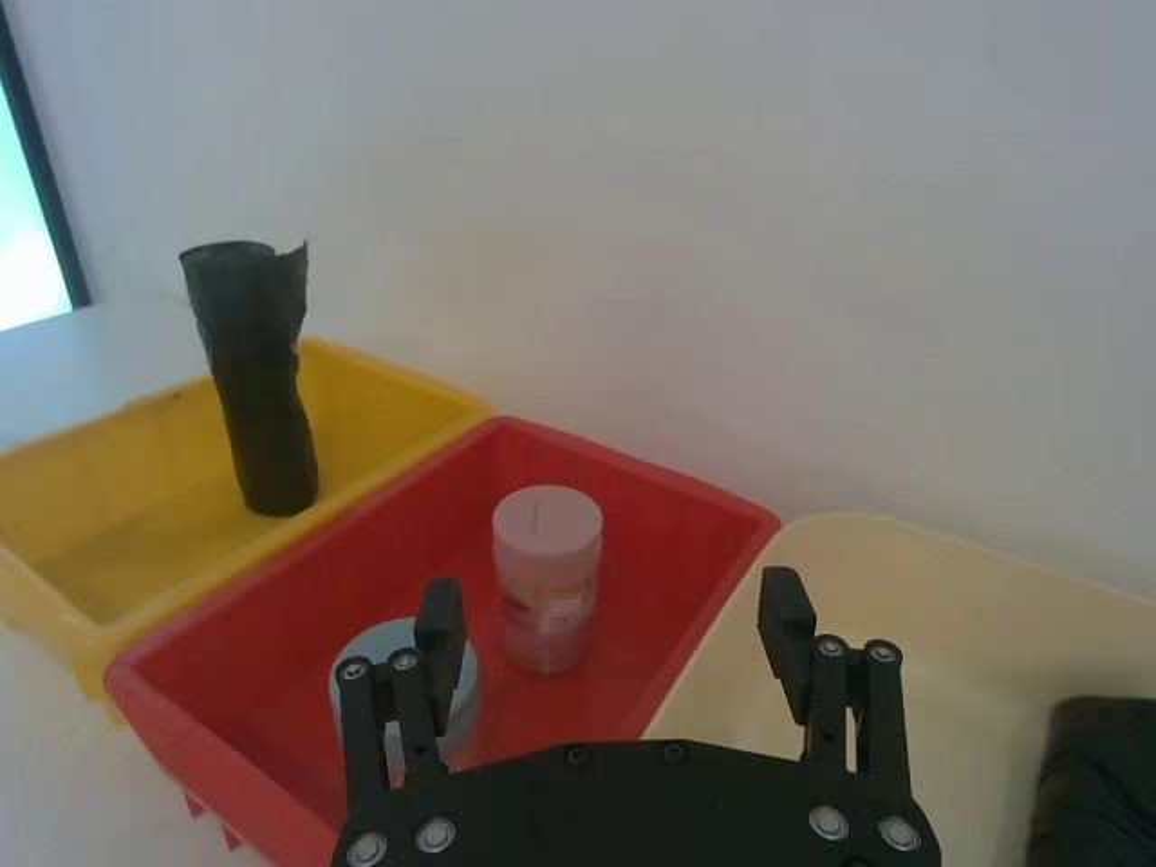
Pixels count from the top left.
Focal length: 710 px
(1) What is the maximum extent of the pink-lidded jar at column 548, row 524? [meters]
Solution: Probably 0.091 meters.
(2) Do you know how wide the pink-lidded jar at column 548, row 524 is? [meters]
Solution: 0.045 meters or so.
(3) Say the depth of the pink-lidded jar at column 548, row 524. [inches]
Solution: The pink-lidded jar at column 548, row 524 sits about 12.8 inches away.
